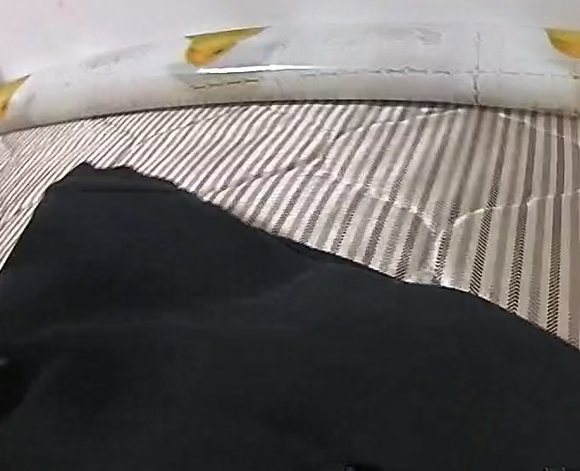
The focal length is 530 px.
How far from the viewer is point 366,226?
24.3 cm

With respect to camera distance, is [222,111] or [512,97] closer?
[512,97]

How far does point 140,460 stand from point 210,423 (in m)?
0.02

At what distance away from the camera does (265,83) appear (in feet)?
1.11

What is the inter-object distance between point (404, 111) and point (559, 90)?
0.308ft

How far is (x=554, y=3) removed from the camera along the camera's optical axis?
0.955 feet

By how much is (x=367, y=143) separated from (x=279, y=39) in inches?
4.34

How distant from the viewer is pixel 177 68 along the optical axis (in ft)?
1.20

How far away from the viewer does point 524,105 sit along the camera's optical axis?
28.3 centimetres

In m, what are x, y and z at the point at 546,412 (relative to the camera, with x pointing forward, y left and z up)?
(0.118, -0.064, -0.045)

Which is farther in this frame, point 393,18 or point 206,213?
point 393,18

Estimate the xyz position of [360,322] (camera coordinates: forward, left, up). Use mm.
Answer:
(148, -20, -25)

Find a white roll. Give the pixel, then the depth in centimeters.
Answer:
[438, 63], 29.9 centimeters

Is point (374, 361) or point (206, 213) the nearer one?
point (374, 361)

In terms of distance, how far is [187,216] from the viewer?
0.20 m

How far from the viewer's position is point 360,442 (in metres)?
0.12

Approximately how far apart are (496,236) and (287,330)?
11.7 centimetres

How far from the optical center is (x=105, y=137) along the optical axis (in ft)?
1.28
